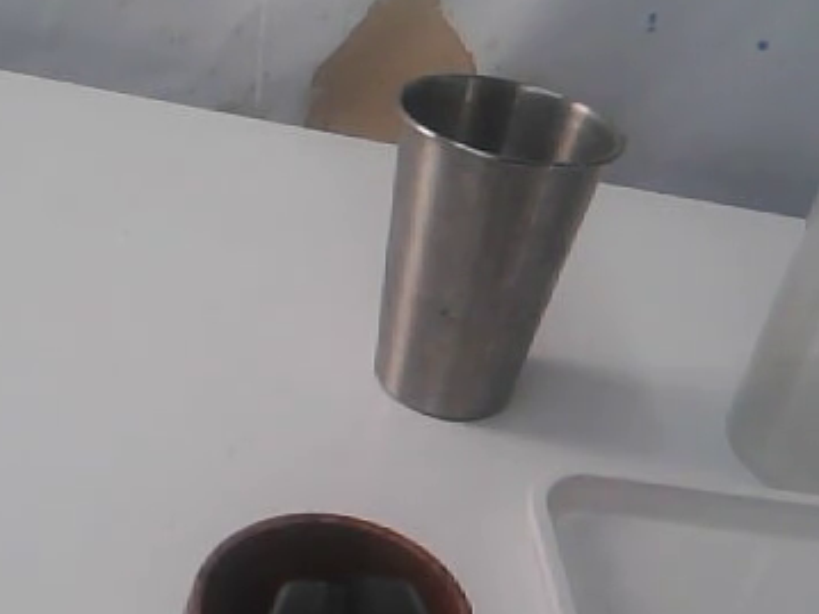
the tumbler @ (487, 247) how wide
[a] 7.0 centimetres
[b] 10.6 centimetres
a
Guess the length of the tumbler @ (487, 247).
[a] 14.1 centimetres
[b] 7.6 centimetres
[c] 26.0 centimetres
a
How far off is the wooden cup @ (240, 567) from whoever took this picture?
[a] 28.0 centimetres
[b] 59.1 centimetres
a
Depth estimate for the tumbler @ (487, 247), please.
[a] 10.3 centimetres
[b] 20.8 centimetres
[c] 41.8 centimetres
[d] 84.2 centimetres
c
